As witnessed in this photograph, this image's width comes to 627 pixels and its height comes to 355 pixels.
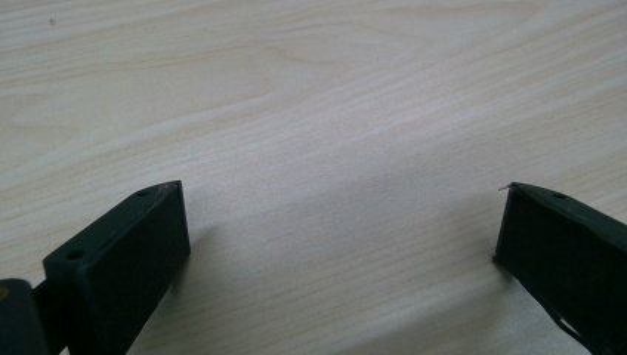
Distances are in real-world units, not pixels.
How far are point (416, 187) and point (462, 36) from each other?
79 mm

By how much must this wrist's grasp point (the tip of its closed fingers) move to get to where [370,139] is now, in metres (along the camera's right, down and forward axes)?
(0.011, -0.021, 0.004)

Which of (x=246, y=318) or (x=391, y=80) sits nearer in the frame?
(x=246, y=318)

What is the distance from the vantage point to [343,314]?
0.091 metres

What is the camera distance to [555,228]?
0.069m

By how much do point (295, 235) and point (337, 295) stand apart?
2.2cm

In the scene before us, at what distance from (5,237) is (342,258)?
0.364 ft

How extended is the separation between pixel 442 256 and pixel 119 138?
0.403ft

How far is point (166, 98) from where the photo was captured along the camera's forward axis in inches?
5.05

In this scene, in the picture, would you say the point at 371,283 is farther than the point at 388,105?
No

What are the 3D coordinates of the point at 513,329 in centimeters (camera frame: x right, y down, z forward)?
(5.6, 4.2, 8.9)

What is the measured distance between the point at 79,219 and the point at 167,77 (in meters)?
0.064

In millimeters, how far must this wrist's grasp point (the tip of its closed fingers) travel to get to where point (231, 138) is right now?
46

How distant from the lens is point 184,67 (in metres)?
0.135

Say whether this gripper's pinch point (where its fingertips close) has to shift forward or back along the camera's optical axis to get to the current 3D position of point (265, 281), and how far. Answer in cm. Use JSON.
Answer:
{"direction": "back", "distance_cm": 1.8}

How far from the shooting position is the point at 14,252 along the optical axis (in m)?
0.104

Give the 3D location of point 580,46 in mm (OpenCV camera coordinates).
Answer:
(114, -56, 137)

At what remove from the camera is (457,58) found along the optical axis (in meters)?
0.135

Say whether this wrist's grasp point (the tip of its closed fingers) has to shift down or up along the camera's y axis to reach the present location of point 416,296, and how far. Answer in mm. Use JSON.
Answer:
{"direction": "down", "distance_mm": 27}

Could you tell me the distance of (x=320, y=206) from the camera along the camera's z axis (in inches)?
4.16

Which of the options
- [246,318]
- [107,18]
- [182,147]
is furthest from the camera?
[107,18]

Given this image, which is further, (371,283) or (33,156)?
(33,156)

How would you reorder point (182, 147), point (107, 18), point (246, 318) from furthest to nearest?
point (107, 18) → point (182, 147) → point (246, 318)

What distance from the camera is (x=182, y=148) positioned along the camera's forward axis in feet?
0.385

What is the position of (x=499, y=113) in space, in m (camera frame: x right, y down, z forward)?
(0.071, -0.025, 0.121)

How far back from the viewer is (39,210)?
0.110 m
